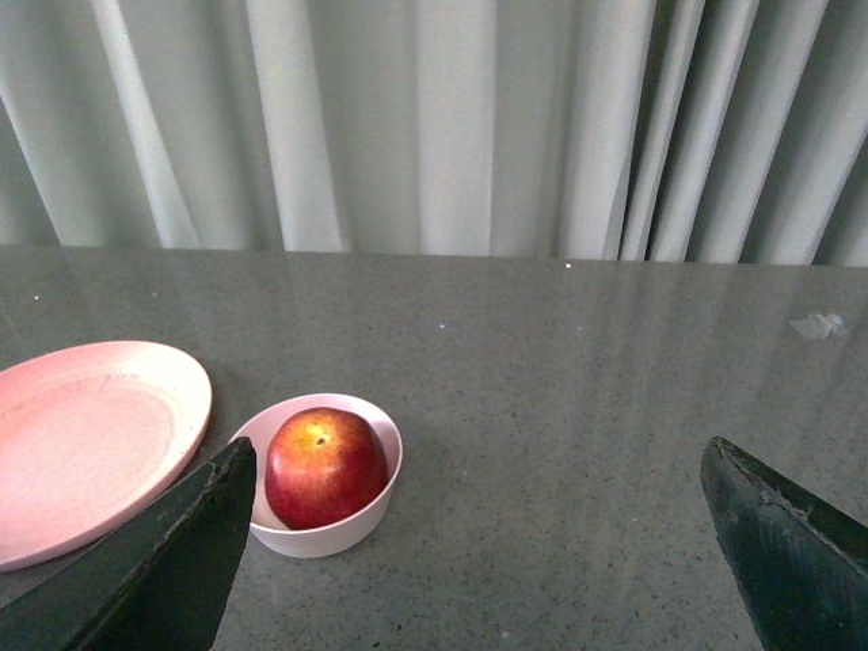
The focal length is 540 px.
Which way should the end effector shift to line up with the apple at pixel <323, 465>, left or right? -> left
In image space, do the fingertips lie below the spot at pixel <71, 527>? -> nope
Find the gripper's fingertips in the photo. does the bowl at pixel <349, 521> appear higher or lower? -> lower
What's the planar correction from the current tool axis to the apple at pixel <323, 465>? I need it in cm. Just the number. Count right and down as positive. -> (-7.8, 17.2)
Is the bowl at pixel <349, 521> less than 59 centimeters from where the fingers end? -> yep
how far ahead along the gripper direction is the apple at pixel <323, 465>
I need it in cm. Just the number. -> 17.4
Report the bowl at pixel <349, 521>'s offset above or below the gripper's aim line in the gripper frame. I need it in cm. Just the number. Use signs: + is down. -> 19.9
